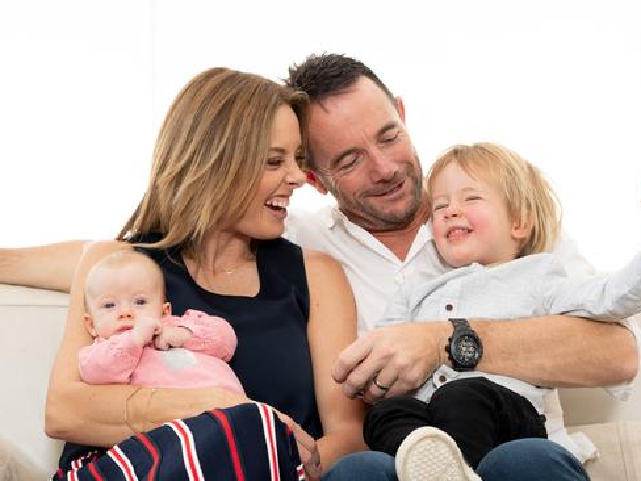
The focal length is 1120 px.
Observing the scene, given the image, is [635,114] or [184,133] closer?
[184,133]

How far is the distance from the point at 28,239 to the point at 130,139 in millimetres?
1513

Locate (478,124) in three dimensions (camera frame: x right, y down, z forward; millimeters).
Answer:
(632, -464, 4493)

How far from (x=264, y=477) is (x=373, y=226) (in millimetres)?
904

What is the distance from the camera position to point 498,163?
2.19m

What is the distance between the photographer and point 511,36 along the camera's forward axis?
14.8 ft

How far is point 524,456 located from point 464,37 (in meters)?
3.08

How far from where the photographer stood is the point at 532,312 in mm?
2134

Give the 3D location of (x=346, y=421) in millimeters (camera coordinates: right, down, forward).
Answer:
(48, 340, 2116)

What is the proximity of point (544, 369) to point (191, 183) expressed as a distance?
0.74 meters

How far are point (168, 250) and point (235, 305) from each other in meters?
0.18

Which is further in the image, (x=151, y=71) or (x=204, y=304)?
(x=151, y=71)

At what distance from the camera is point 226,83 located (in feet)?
7.25

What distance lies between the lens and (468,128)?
4481mm

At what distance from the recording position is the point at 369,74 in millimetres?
2593

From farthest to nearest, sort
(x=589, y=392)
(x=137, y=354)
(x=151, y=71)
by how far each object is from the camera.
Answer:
(x=151, y=71), (x=589, y=392), (x=137, y=354)

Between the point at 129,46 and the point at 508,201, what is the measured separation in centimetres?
264

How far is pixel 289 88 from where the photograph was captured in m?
2.30

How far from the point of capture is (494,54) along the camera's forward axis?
452 centimetres

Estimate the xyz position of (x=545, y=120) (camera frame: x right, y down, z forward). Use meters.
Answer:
(0.90, -0.48, 4.52)

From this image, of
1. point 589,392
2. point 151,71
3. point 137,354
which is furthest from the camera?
point 151,71

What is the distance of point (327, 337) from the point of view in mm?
2202

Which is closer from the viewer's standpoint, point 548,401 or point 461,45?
point 548,401
